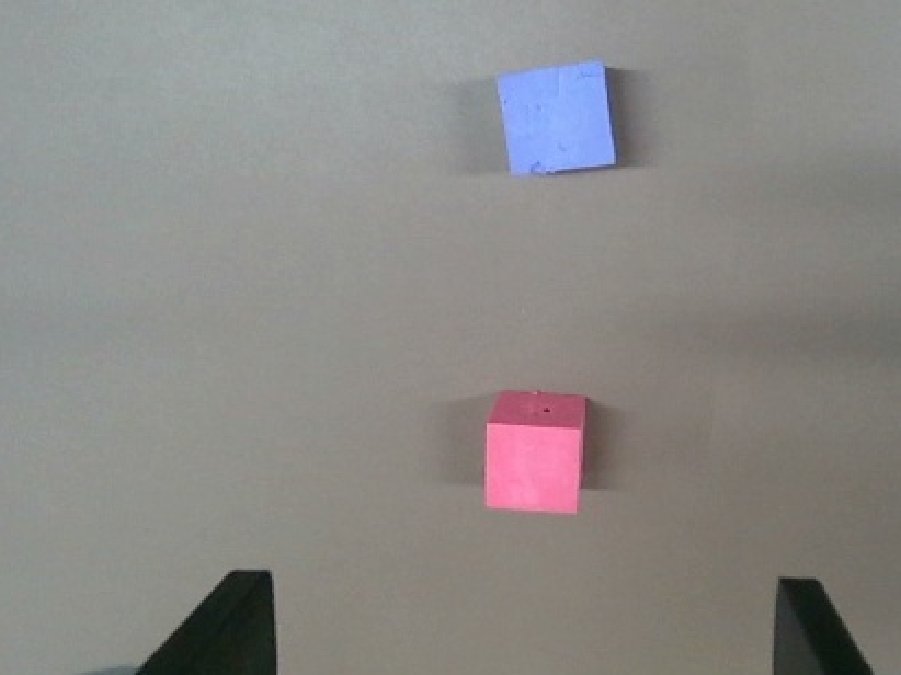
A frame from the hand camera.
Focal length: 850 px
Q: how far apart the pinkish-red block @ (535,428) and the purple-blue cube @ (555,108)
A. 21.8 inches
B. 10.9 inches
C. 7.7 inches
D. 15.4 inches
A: C.
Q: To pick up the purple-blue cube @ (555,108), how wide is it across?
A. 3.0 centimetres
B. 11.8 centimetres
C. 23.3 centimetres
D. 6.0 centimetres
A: D.
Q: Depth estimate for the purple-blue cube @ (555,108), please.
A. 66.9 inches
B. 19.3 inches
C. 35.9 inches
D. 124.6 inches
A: B.
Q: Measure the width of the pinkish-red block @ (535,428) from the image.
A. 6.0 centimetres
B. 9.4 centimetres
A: A.
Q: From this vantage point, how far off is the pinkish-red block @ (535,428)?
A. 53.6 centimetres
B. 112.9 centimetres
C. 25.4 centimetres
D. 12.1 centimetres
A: A.
